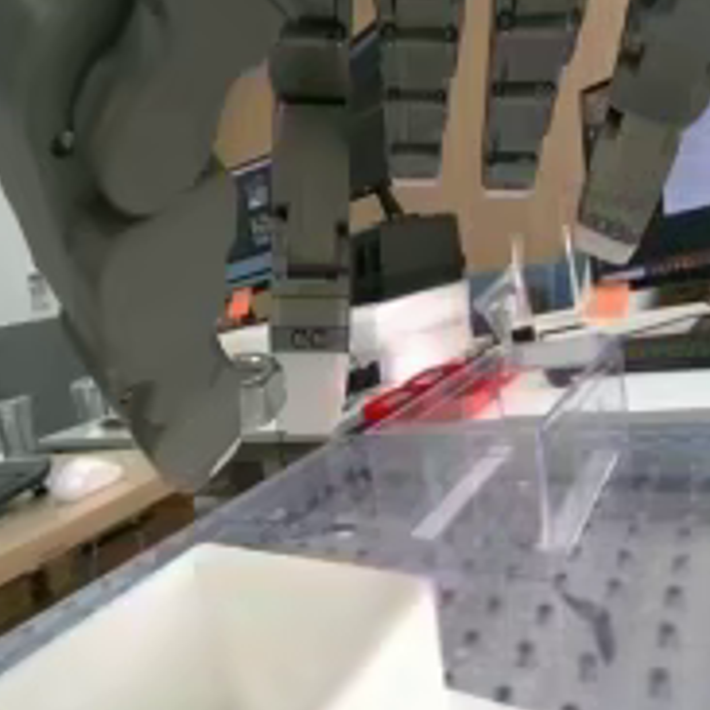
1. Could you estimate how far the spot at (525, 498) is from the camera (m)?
0.255m
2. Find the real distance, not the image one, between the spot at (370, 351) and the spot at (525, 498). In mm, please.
963mm
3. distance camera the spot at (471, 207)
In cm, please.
296.3cm
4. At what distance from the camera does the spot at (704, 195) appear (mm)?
902mm
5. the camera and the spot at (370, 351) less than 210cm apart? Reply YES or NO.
YES
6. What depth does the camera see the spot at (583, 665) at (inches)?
7.7in
